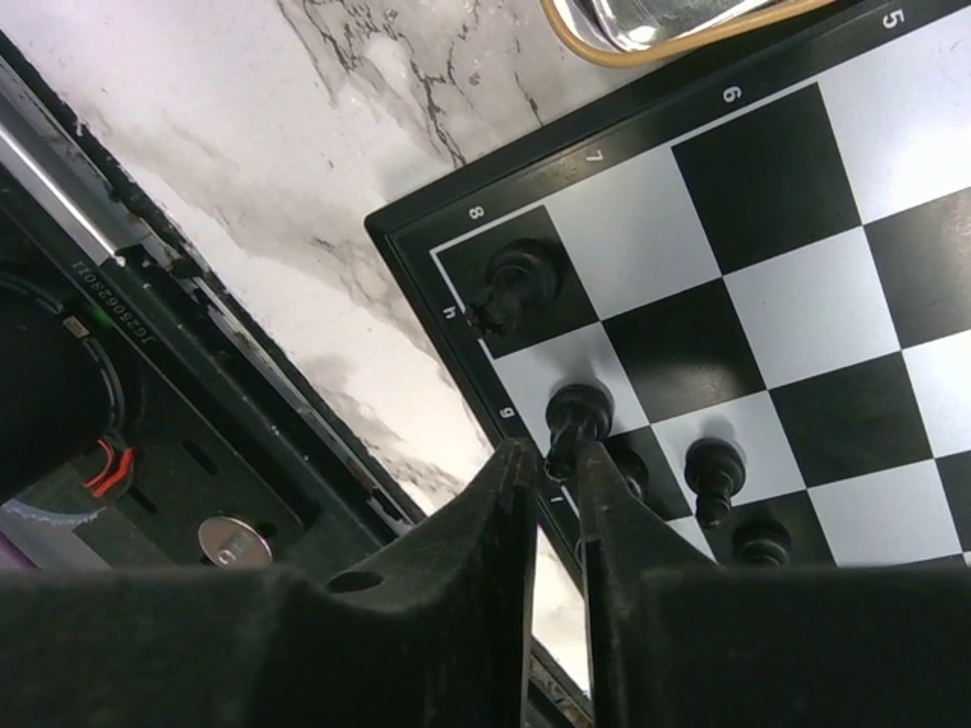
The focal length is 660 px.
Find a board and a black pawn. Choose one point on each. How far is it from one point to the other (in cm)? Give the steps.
Board: at (882, 231), depth ≈ 14.0 cm
Black pawn: at (712, 461), depth ≈ 17.0 cm
Offset across the image ≈ 6.1 cm
Depth offset = 17.0 - 14.0 = 3.0 cm
Straight-line distance = sqrt(offset across the image^2 + depth offset^2) = sqrt(6.1^2 + 3.0^2) = 6.8 cm
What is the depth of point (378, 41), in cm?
15.9
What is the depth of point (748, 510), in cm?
18.0
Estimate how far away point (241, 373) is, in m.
0.224
